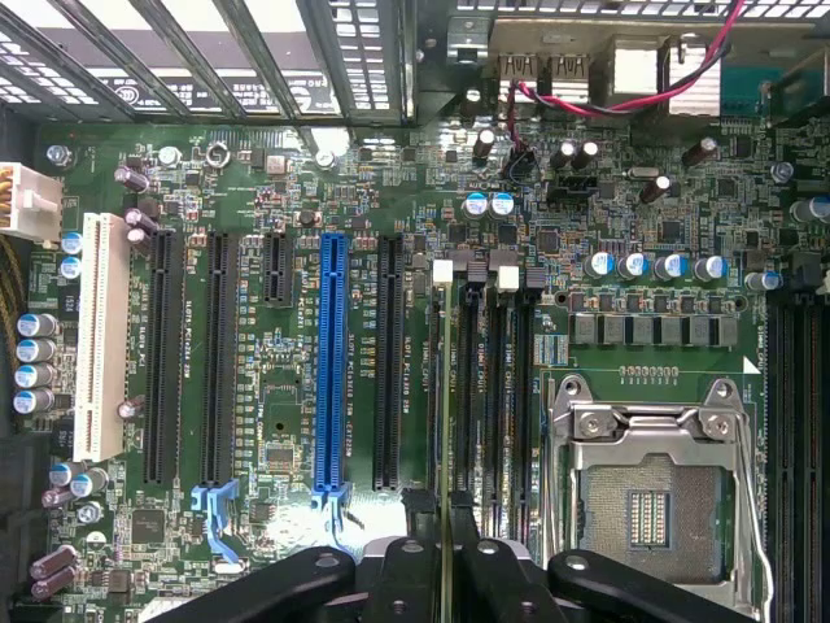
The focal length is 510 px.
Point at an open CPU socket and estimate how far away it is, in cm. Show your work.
Pixel: (649, 506)
Edges: (543, 492), (755, 497)
Apparent size = √((755 − 543)² + (497 − 492)²) = 212 px
Real size ≈ 7.5 cm
Distance from the camera = focal length × real size / apparent size = 510 × 7.5 / 212 = 18.0 cm
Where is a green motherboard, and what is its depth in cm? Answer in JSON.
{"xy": [292, 390], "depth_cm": 18.6}
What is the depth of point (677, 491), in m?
0.183
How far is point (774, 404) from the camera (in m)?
0.187
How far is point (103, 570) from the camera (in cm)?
18.4
